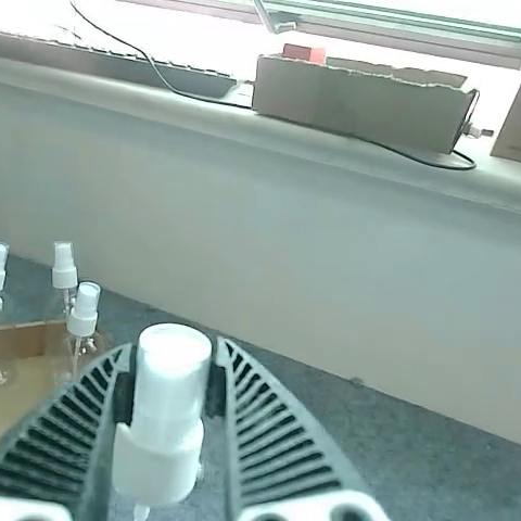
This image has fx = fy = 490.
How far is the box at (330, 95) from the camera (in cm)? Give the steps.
Physical size ≈ 17.5 cm
Opposite edges: (255, 84), (466, 116)
Apparent size = sqrt((466 - 255)^2 + (116 - 84)^2) = 213 px
Depth = focal length * physical size / apparent size = 490 * 17.5 / 213 = 40.3 cm
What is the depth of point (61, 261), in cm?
44.1
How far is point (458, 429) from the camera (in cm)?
50.8
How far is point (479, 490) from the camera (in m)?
0.444
